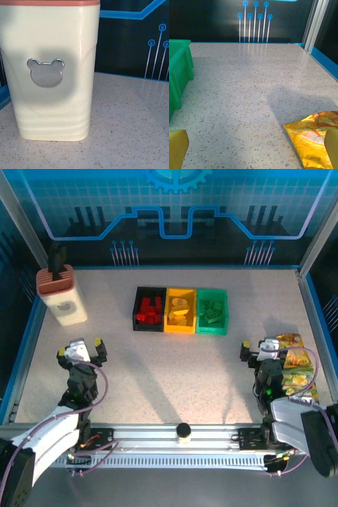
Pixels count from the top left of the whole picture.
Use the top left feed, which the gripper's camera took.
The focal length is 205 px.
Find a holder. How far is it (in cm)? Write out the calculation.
Pixel: (48, 70)
Endpoints: (5, 73), (95, 54)
Size in the image = sqrt((95 - 5)**2 + (73 - 54)**2) = 92 px
Actual size ~ 12.0 cm
Depth = focal length * actual size / size in the image = 205 * 12.0 / 92 = 26.7 cm
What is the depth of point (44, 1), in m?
0.215
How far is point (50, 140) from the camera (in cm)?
32.9
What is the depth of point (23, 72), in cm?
26.3
